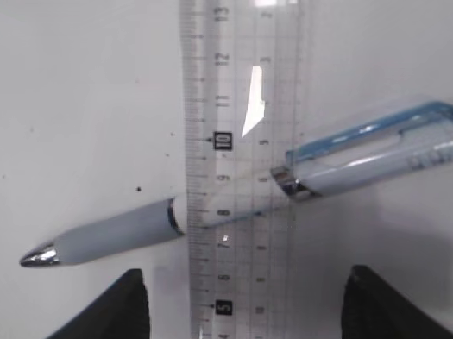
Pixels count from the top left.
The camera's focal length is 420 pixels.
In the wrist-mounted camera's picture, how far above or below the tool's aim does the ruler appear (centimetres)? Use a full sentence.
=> Viewed through the wrist-mounted camera, the ruler is displaced vertically from the gripper's boresight by 6.1 centimetres up.
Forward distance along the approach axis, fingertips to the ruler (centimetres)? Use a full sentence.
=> The axial distance from the jaws to the ruler is 2.4 centimetres.
